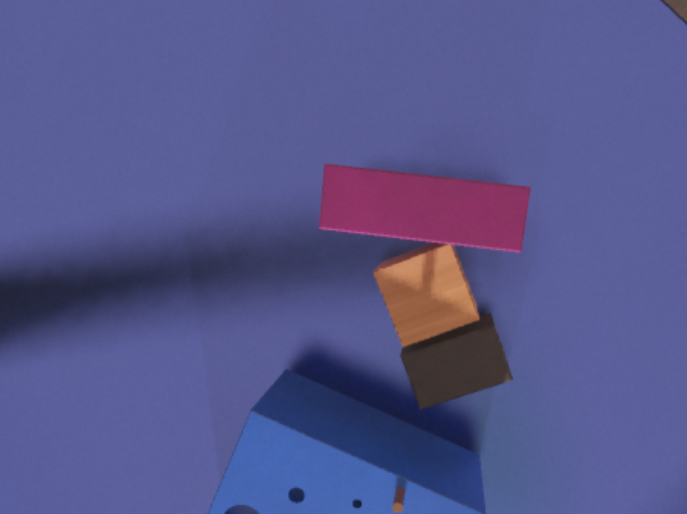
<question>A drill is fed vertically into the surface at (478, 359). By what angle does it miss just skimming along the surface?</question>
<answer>90 deg</answer>
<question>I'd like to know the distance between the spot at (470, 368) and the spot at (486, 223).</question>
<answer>0.11 meters</answer>
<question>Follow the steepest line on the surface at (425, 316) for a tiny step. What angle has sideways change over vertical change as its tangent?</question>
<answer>90 deg</answer>
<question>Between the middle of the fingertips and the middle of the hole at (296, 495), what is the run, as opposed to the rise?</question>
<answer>0.12 meters</answer>
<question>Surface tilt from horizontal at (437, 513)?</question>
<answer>0 deg</answer>
